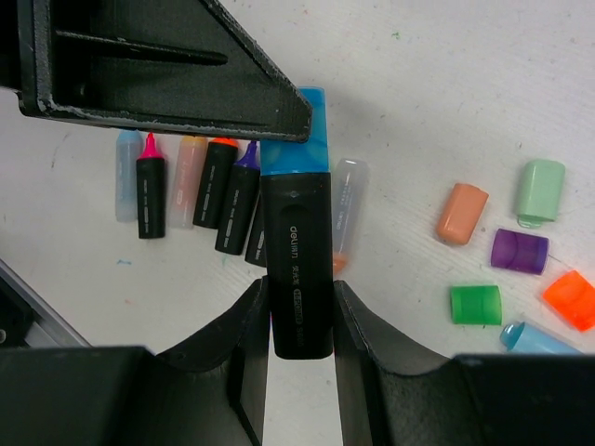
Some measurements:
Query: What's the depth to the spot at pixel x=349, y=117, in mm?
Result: 298 millimeters
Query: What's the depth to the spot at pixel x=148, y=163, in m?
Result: 0.326 meters
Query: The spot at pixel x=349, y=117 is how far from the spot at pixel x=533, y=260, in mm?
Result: 170 millimeters
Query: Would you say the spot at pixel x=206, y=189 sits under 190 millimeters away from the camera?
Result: No
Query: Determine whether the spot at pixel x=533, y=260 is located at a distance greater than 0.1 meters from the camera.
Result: Yes
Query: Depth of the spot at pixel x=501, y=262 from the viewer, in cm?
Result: 24.4 centimeters
